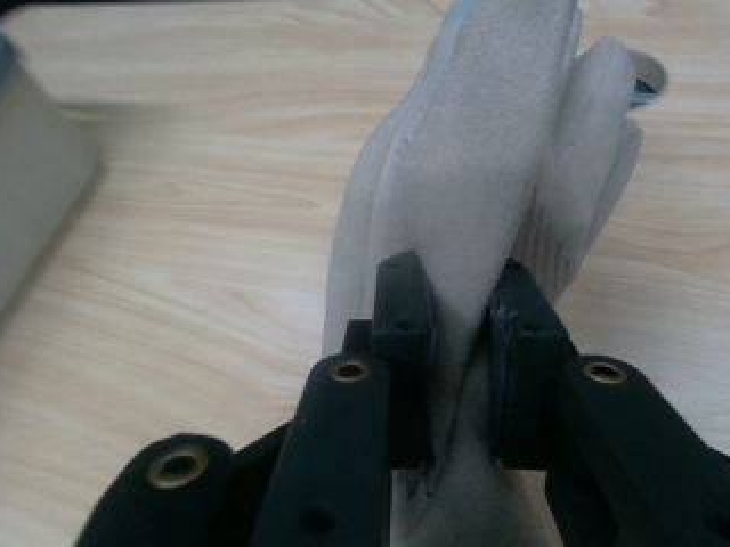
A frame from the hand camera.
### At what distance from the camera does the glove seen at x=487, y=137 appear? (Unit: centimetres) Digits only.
9.6

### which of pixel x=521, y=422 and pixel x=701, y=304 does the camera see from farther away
pixel x=701, y=304

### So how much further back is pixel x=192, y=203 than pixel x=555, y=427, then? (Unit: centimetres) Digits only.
21.8

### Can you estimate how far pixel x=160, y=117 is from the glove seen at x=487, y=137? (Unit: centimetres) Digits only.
30.8

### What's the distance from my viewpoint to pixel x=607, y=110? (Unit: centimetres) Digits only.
12.4

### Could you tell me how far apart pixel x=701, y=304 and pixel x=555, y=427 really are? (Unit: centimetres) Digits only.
15.3

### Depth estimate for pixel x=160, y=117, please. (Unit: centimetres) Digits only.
34.5

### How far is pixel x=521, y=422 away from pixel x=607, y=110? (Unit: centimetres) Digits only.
9.0

